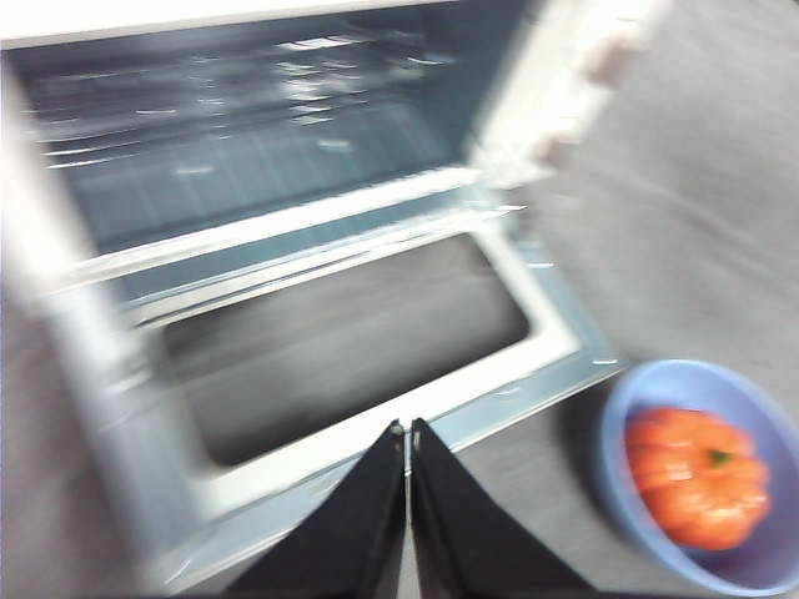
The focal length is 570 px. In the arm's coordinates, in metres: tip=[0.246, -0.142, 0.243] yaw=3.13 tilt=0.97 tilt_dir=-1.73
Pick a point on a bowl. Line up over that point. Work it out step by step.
Bowl: pixel (613, 449)
Spot straight below the gripper: (323, 585)
Error right in the image ≈ 0.159 m
Error up in the image ≈ 0.069 m
Image right, in the arm's axes = (cos(yaw), sin(yaw)) = (cos(3.13), sin(3.13)) = (-1.000, 0.012)
Image up, in the arm's axes = (-sin(yaw), cos(yaw)) = (-0.012, -1.000)
Move = error right × image right + error up × image up = 0.159 × (-1.000, 0.012) + 0.069 × (-0.012, -1.000) = (-0.160, -0.067) m
Goal = tip + move = (0.246, -0.142) + (-0.160, -0.067) = (0.086, -0.209) m
Length of the move = √((-0.160)² + (-0.067)²) = 0.173 m
Lined up before the move (within 0.02 m)? 0.173 ≥ 0.02, so no
